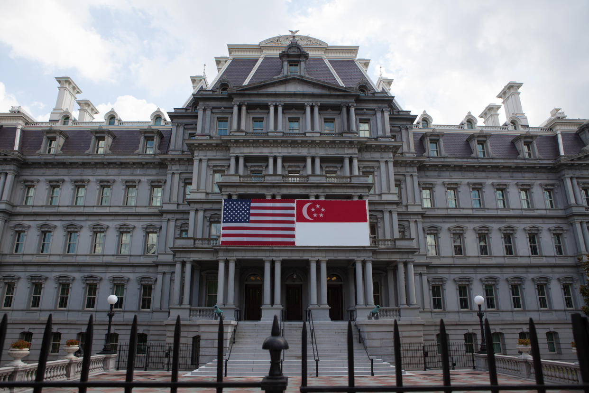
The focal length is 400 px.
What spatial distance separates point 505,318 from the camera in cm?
3325

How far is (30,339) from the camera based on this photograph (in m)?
32.2

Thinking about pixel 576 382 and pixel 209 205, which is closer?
pixel 576 382

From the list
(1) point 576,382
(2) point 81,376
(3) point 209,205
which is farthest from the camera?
(3) point 209,205

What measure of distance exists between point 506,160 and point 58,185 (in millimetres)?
41952

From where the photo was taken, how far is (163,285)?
32.7 meters

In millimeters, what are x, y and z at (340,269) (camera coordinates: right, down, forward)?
(3731, 5913, 32031)

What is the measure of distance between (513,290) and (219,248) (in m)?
25.7

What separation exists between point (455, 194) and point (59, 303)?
1427 inches

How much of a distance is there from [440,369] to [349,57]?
29810 millimetres

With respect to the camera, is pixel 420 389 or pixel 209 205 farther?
pixel 209 205

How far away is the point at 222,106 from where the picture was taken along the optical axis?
35.1 m

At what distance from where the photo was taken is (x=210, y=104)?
115ft

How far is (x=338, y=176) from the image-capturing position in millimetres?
30266

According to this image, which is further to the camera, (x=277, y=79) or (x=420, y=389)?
(x=277, y=79)

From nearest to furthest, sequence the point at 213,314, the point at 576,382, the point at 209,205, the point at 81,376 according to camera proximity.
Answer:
the point at 81,376 → the point at 576,382 → the point at 213,314 → the point at 209,205

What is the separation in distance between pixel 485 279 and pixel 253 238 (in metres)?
21.0

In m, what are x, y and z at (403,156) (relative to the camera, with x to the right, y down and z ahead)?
(9.87, -3.59, 36.00)

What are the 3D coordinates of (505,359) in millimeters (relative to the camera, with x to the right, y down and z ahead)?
(10113, 7798, 19000)

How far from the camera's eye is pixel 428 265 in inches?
1337

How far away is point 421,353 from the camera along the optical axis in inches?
1065

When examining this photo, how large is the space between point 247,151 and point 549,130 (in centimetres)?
3185

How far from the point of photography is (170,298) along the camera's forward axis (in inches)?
1270
